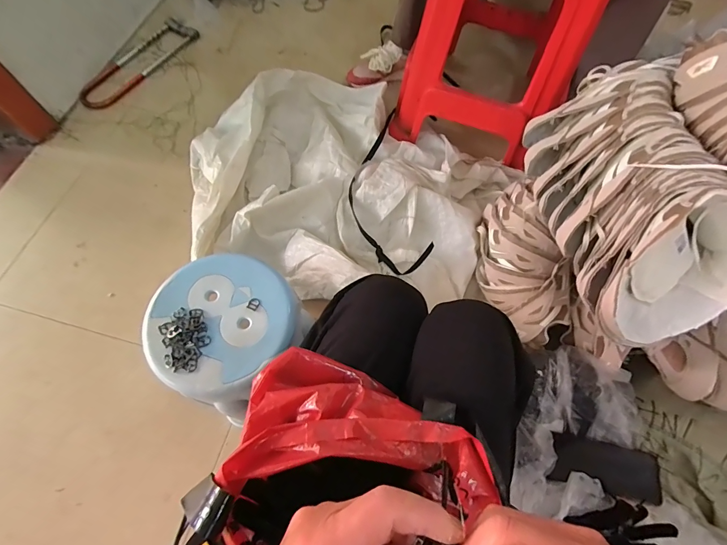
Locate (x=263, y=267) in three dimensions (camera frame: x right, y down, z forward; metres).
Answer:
(-0.164, -0.007, 0.591)

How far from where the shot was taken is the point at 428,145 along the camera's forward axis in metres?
0.960

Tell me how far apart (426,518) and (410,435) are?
4.73 inches

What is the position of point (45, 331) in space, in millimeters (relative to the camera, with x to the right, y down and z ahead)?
(-635, 120, 720)

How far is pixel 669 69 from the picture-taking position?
0.602 m

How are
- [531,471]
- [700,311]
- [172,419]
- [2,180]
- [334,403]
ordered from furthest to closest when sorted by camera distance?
1. [2,180]
2. [172,419]
3. [531,471]
4. [700,311]
5. [334,403]

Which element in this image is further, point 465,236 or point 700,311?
point 465,236

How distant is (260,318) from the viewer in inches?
22.25

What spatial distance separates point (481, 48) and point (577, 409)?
1.130 metres

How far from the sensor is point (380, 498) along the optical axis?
15.5cm

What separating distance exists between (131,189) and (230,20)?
2.177 ft

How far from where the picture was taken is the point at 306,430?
0.264 m

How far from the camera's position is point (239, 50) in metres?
1.108

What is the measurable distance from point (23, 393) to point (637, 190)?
1129mm

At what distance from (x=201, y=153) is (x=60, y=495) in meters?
0.736

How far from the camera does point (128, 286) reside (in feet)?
2.507

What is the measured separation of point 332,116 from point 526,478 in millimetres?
961

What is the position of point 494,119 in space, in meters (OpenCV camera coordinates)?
(0.306, -0.354, 0.835)

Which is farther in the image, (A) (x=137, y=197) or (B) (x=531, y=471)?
(A) (x=137, y=197)

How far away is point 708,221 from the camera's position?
48.0 centimetres

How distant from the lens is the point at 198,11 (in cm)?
114.2

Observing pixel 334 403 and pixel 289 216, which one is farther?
pixel 289 216

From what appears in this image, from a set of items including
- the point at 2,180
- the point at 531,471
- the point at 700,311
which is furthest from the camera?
the point at 2,180
